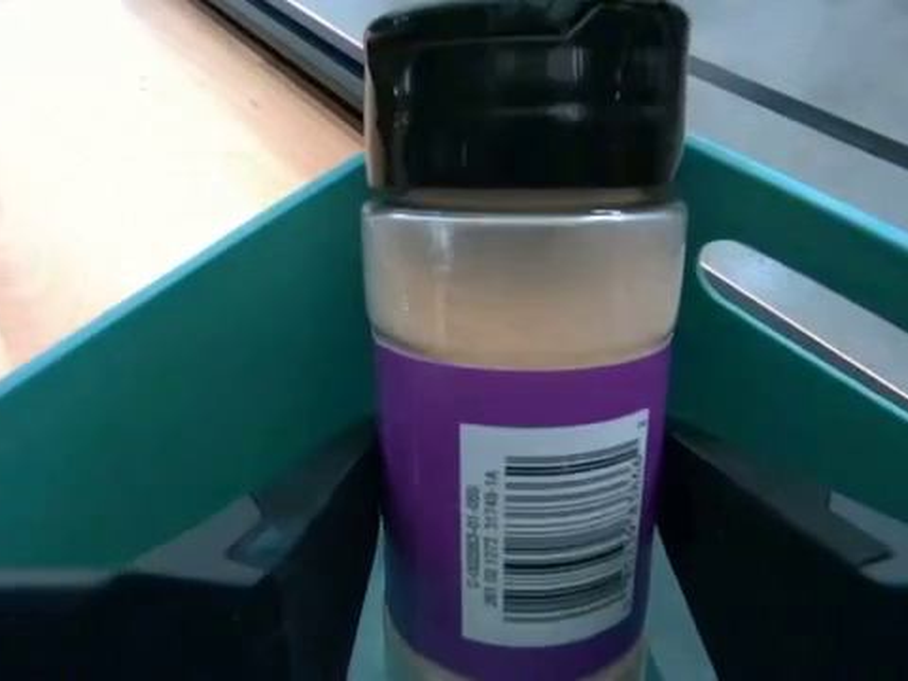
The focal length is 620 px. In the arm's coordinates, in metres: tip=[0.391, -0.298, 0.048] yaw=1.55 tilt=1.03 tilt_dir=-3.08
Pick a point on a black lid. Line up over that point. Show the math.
Black lid: at (526, 104)
Going straight down, the gripper lands at: (509, 445)
Error right in the image ≈ 0.006 m
Error up in the image ≈ 0.012 m
Image right, in the arm's axes = (cos(yaw), sin(yaw)) = (cos(1.55), sin(1.55)) = (0.021, 1.000)
Image up, in the arm's axes = (-sin(yaw), cos(yaw)) = (-1.000, 0.021)
Move = error right * image right + error up * image up = 0.006 * (0.021, 1.000) + 0.012 * (-1.000, 0.021) = (-0.012, 0.006) m
New position = tip + move = (0.391, -0.298) + (-0.012, 0.006) = (0.379, -0.292) m
Distance to move = sqrt((-0.012)^2 + 0.006^2) = 0.013 m
Lined up before moving (within 0.02 m)? 0.013 < 0.02, so yes
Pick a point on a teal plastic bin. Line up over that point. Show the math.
Teal plastic bin: at (133, 409)
Going straight down, the gripper lands at: (509, 445)
Error right in the image ≈ -0.065 m
Error up in the image ≈ 0.005 m
Image right, in the arm's axes = (cos(yaw), sin(yaw)) = (cos(1.55), sin(1.55)) = (0.021, 1.000)
Image up, in the arm's axes = (-sin(yaw), cos(yaw)) = (-1.000, 0.021)
Move = error right * image right + error up * image up = -0.065 * (0.021, 1.000) + 0.005 * (-1.000, 0.021) = (-0.006, -0.065) m
New position = tip + move = (0.391, -0.298) + (-0.006, -0.065) = (0.385, -0.363) m
Distance to move = sqrt((-0.006)^2 + (-0.065)^2) = 0.065 m
Lined up before moving (within 0.02 m)? 0.065 >= 0.02, so no
